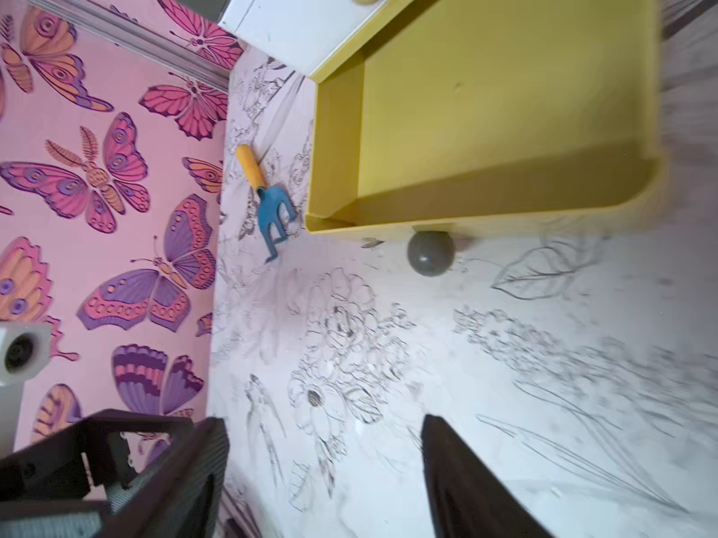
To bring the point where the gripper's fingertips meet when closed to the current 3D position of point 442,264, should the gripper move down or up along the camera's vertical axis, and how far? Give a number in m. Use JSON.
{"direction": "up", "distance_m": 0.052}

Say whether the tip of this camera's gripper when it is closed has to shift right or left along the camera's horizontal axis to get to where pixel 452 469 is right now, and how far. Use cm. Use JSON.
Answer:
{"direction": "right", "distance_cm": 3.4}

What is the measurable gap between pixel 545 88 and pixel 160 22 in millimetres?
675

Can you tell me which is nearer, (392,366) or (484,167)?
(484,167)

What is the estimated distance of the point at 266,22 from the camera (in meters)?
0.183

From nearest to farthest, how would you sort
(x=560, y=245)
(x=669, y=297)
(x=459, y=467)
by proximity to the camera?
(x=459, y=467) → (x=669, y=297) → (x=560, y=245)

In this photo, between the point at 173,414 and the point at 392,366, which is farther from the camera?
the point at 173,414

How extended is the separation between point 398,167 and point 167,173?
534 mm

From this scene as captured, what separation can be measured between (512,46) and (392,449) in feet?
0.885

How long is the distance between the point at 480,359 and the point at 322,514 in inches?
8.72

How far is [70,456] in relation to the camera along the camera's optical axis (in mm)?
176

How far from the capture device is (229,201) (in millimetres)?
532

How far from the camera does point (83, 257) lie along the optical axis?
1.534 ft

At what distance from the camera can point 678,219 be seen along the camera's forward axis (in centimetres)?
14.8

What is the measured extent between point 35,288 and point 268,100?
0.465 metres

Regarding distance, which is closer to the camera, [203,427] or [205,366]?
[203,427]

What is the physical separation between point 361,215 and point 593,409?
0.634 feet

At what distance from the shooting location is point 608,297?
0.532ft

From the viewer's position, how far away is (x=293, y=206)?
0.372 meters

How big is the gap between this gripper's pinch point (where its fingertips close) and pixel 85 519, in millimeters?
105

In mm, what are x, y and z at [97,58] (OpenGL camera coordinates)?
(-475, 356, -489)

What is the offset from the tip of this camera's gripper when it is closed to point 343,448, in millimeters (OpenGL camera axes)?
(-5, -104, -184)

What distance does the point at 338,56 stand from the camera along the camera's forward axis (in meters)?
0.215

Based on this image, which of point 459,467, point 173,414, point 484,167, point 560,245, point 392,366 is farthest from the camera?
point 173,414

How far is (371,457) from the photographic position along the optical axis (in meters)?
0.255

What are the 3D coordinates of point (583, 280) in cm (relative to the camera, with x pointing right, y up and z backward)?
(11.3, -0.5, -16.9)

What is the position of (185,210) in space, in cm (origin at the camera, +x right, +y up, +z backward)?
(-36.2, 11.4, -58.7)
